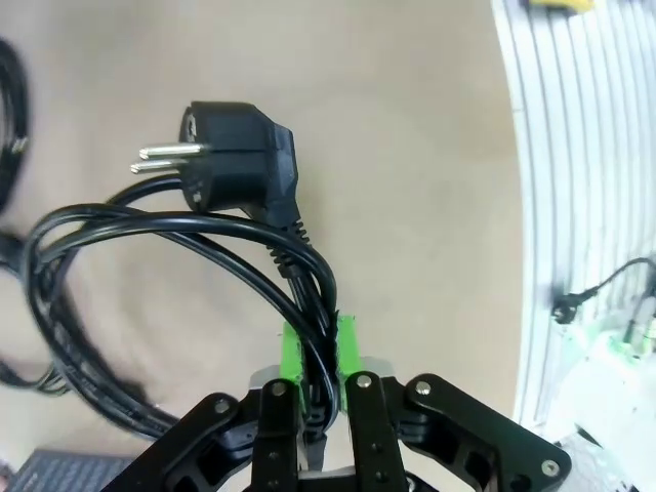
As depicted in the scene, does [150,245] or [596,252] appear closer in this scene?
[150,245]

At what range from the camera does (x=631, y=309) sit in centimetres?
43.6

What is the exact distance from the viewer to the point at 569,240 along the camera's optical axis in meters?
0.40

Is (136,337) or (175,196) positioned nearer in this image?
(175,196)

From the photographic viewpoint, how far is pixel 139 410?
23.4cm

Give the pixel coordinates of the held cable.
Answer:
[298, 261]

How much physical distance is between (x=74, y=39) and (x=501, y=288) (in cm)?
34.1

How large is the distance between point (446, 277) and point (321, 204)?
0.319 feet

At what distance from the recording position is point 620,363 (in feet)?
1.27

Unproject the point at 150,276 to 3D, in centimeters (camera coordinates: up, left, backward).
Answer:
(-1.6, 11.9, -22.5)

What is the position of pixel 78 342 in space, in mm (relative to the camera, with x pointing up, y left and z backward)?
(-67, 185, -224)

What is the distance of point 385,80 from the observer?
7.87 inches

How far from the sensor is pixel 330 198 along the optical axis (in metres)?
0.22

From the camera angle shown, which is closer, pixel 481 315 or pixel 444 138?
pixel 444 138

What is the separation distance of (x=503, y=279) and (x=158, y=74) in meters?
0.27

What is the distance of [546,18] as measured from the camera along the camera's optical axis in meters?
0.32

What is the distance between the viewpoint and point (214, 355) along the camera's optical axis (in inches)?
9.72

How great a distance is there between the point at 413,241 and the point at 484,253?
0.174 feet
